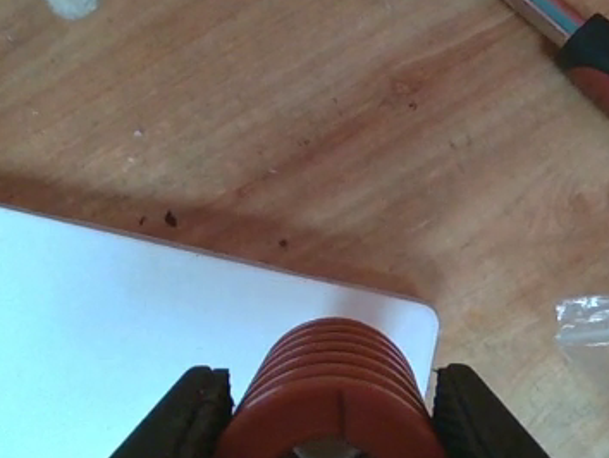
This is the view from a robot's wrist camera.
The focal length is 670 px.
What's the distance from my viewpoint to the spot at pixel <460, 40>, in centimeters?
18.3 centimeters.
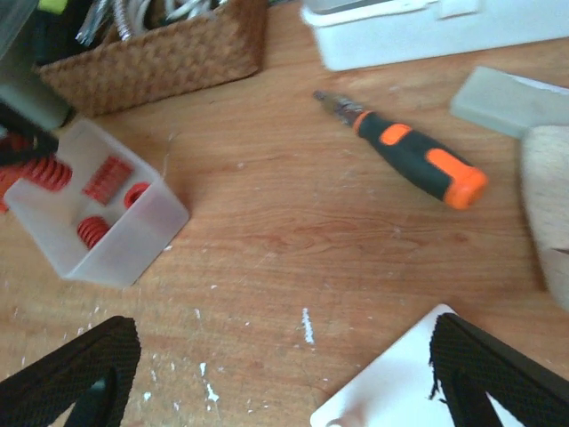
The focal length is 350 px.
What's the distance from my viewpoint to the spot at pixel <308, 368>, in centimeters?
25.2 centimeters.
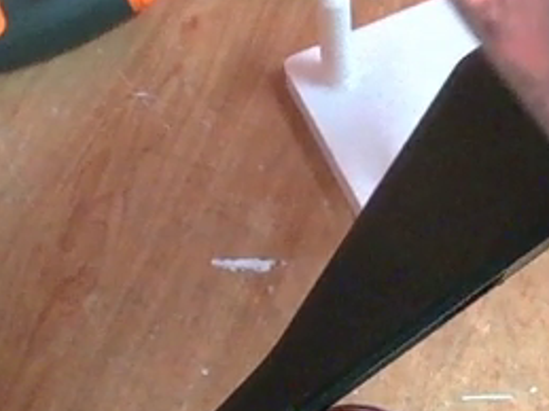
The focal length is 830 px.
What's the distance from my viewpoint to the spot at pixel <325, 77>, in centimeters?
37.6 centimeters.
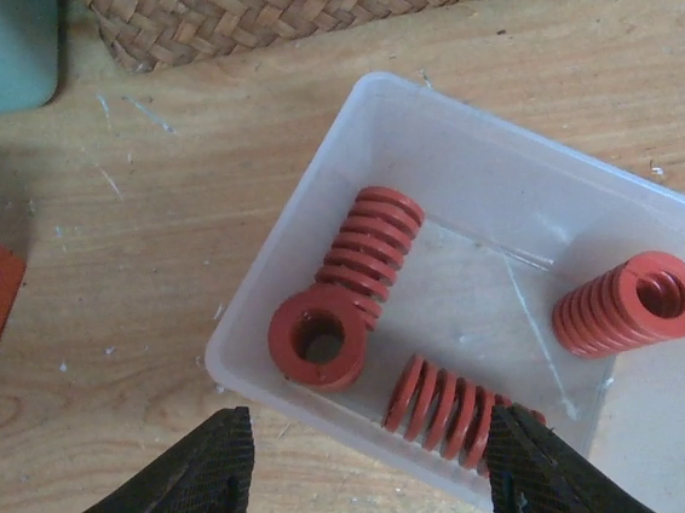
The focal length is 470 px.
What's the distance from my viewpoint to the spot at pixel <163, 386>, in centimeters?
19.2 centimeters.
